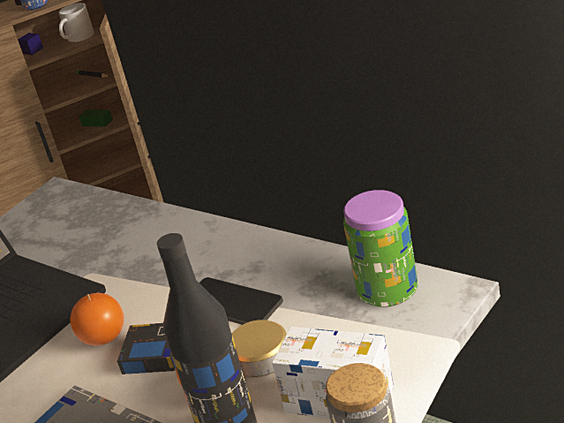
> what is distance of the phone at column 242, row 300 to the camera
Tell me briefly.
Looks like 1.50 m.
> need distance the jar at column 360, row 403 to the surface at column 549, row 323
Tell me briefly.
About 0.76 m, straight-line.
> Find the distance between the box at column 146, row 351 and the camera. Tell me briefly.
That's 1.42 m.
> Would you say the jar at column 360, row 403 is behind the surface at column 11, row 325, depth-wise, from the camera's view? Return a boolean.
False
> Distance of the phone at column 242, row 300 relative to the box at column 146, row 351? Tell me briefly.
Approximately 0.17 m.
> Give me the direct distance from the surface at column 11, row 325 to the surface at column 55, row 326. Tell me briefly.
roughly 0.08 m
